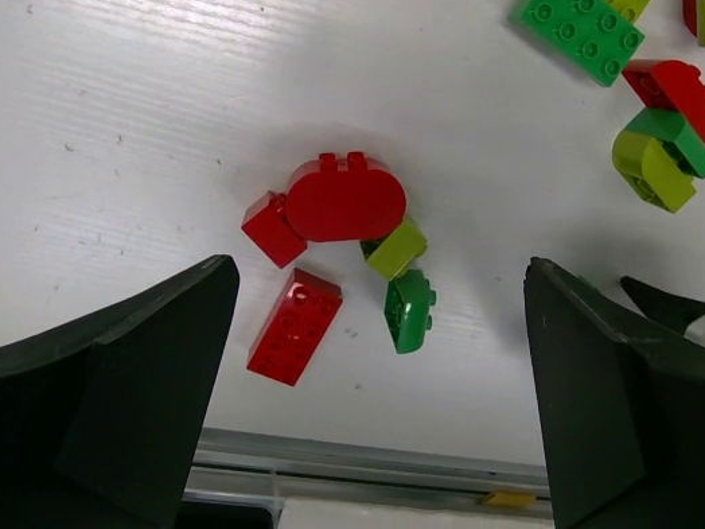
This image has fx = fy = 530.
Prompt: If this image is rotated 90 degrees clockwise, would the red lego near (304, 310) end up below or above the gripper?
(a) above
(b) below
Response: a

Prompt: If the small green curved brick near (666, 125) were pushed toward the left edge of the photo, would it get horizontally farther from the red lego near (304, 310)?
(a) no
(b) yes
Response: a

